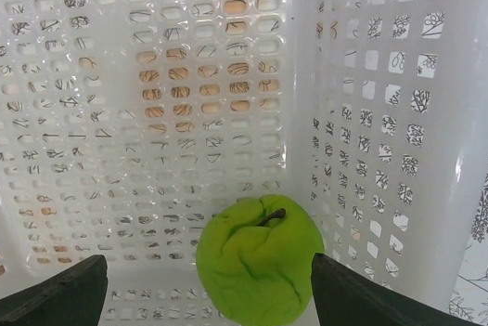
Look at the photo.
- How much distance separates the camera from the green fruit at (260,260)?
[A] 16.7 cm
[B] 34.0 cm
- [A] 16.7 cm
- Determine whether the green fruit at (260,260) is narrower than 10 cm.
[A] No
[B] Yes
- [B] Yes
